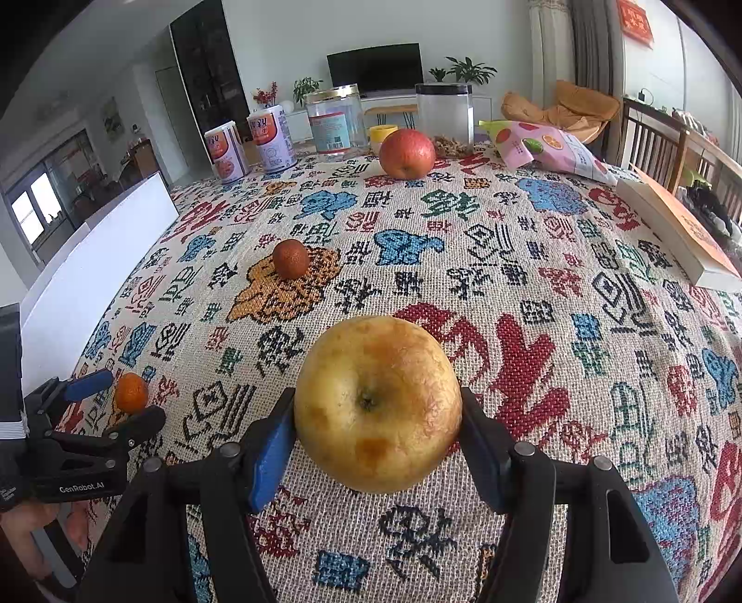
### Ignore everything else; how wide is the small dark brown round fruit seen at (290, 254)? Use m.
0.028 meters, roughly.

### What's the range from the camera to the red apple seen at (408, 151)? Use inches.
That's 11.0 inches.

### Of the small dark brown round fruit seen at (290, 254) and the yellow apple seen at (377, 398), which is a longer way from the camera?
I'd go with the small dark brown round fruit.

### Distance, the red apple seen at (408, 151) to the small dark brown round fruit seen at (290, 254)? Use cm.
My estimate is 18.7 centimeters.

